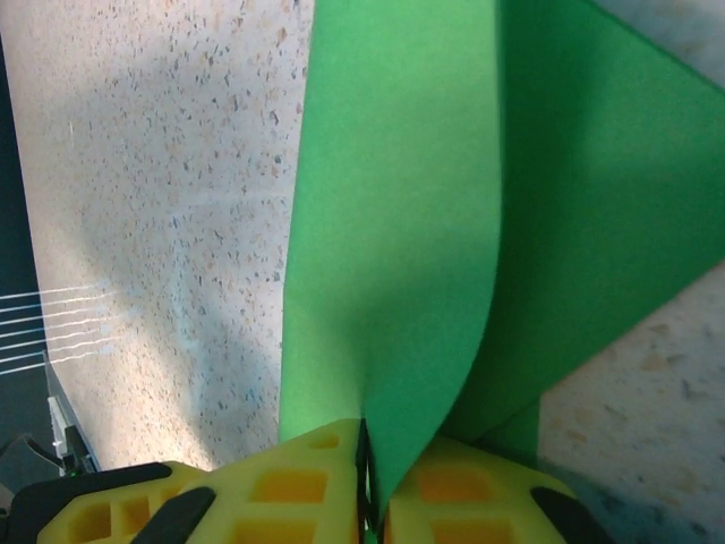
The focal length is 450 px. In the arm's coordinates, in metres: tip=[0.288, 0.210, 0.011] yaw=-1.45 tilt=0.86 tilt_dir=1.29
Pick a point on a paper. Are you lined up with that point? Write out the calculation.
Paper: at (397, 228)
Where the gripper would land if lowered straight down: (392, 430)
Error right in the image ≈ 0.006 m
Error up in the image ≈ 0.045 m
Image right, in the arm's axes = (cos(yaw), sin(yaw)) = (cos(-1.45), sin(-1.45)) = (0.121, -0.993)
Image up, in the arm's axes = (-sin(yaw), cos(yaw)) = (0.993, 0.121)
Move = error right × image right + error up × image up = 0.006 × (0.121, -0.993) + 0.045 × (0.993, 0.121) = (0.045, -0.001) m
Goal = tip + move = (0.288, 0.210) + (0.045, -0.001) = (0.333, 0.209) m
Distance to move = √(0.045² + (-0.001)²) = 0.045 m
Lined up (within 0.02 m)? 0.045 ≥ 0.02, so no
